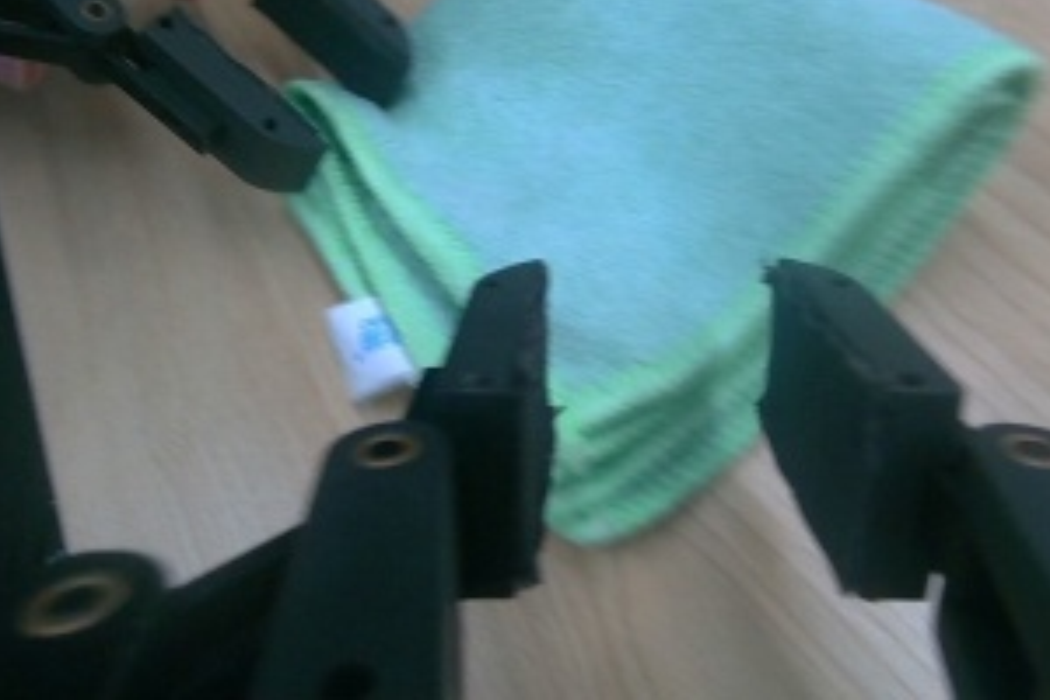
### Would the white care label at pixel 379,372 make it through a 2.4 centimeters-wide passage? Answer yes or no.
yes

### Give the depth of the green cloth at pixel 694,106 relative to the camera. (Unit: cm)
15.7 centimeters

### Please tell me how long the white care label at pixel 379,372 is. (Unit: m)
0.021 meters

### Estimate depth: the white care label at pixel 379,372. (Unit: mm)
156 millimeters

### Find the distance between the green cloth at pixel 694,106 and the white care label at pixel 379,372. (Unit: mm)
85 millimeters

